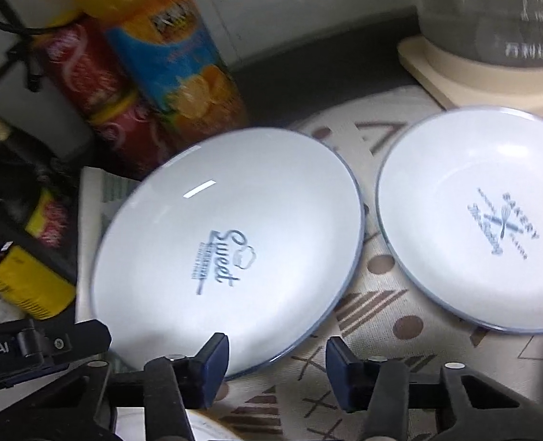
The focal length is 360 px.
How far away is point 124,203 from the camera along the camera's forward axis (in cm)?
29.8

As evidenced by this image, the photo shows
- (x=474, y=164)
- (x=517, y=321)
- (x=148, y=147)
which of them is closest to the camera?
(x=517, y=321)

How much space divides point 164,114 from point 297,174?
0.135m

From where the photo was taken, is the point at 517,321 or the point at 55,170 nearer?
the point at 517,321

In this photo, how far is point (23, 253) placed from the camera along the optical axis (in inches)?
8.42

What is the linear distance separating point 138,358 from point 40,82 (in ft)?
0.862

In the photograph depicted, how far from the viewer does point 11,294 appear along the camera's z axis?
22.4cm

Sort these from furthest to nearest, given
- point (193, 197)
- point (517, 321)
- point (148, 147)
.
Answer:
point (148, 147) > point (193, 197) > point (517, 321)

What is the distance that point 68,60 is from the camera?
250mm

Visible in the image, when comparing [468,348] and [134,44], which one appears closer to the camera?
[468,348]

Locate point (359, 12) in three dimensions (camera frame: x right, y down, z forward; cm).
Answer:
(9.4, -23.2, 33.8)

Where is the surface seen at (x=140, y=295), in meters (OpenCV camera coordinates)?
(-0.096, 0.053, 0.245)

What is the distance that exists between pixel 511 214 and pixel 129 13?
301 mm

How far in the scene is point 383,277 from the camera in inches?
8.12

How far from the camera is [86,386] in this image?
0.073 meters

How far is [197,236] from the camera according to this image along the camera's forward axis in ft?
0.894

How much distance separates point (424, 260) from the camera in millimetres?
189

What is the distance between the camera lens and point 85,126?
13.33 inches

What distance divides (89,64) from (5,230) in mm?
165

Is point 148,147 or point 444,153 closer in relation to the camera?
point 444,153

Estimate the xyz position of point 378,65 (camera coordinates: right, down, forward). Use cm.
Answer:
(10.8, -16.1, 33.2)

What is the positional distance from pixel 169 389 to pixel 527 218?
0.229m

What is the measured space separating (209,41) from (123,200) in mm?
157
